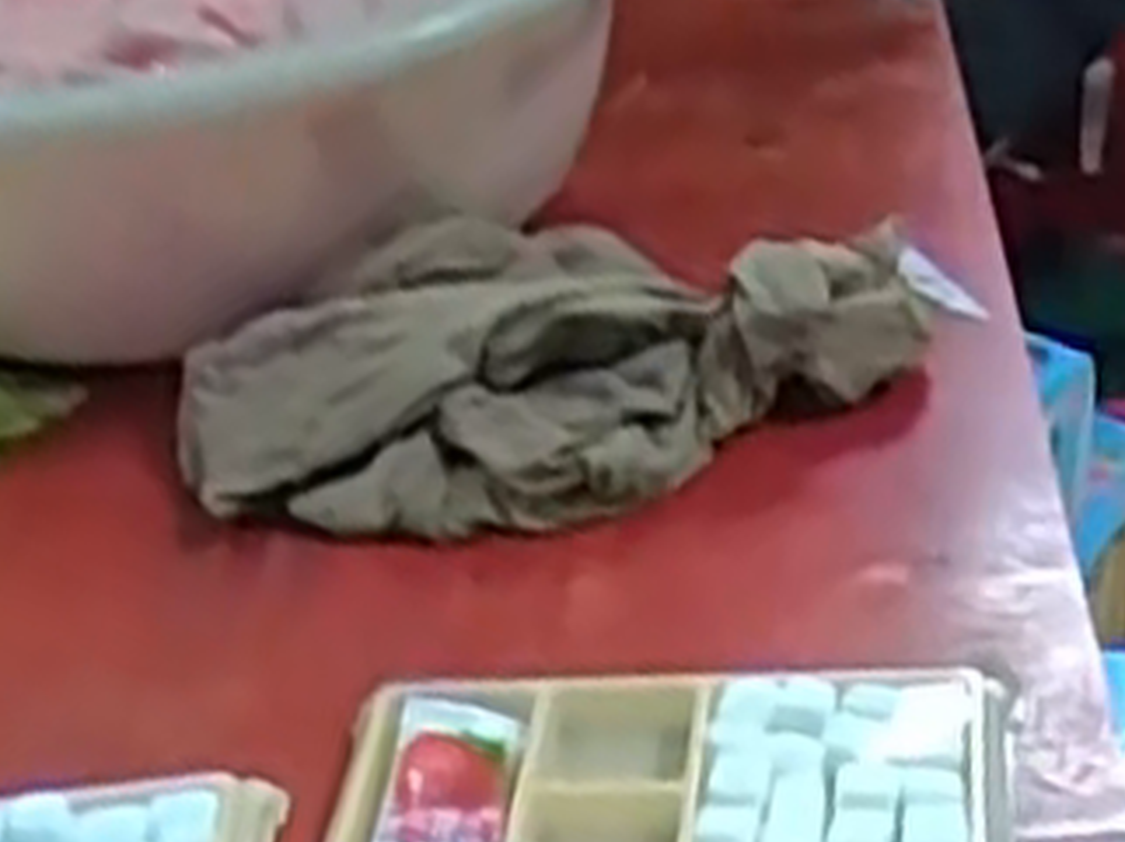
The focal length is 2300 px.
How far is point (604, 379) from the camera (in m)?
0.54
